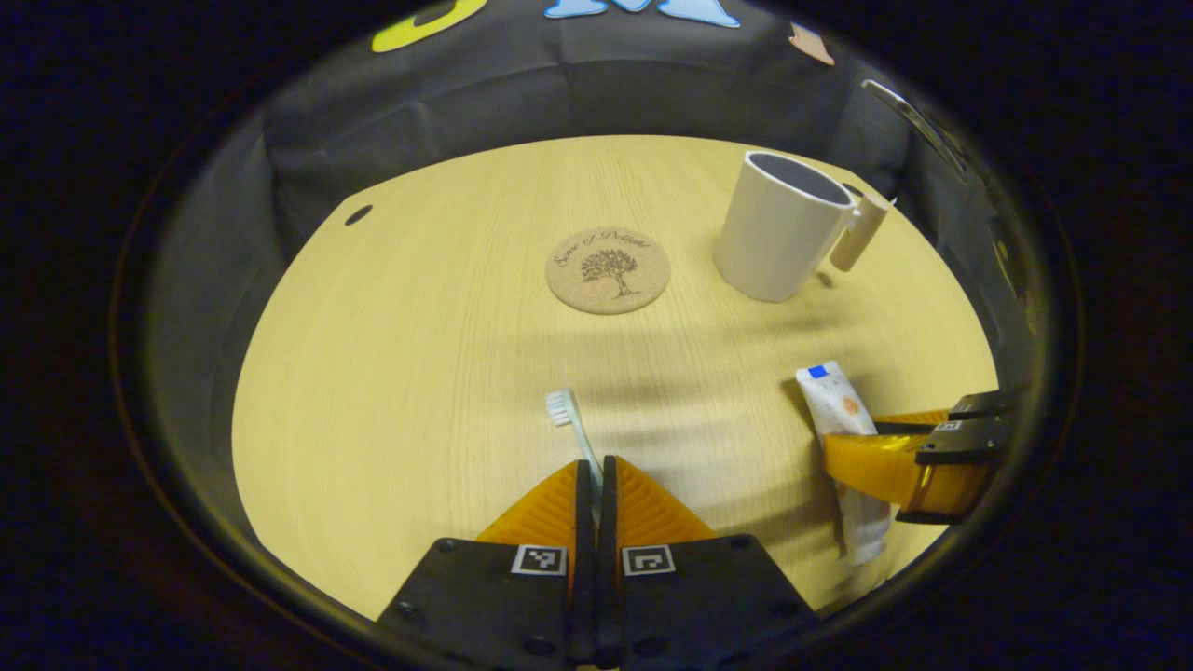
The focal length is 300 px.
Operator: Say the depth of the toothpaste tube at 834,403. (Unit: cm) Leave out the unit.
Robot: 14
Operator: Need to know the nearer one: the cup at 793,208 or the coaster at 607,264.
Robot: cup
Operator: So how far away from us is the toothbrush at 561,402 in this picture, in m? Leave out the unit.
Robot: 0.18
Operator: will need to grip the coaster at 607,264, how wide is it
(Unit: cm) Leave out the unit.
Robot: 10
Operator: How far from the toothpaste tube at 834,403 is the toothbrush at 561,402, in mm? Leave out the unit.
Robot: 179
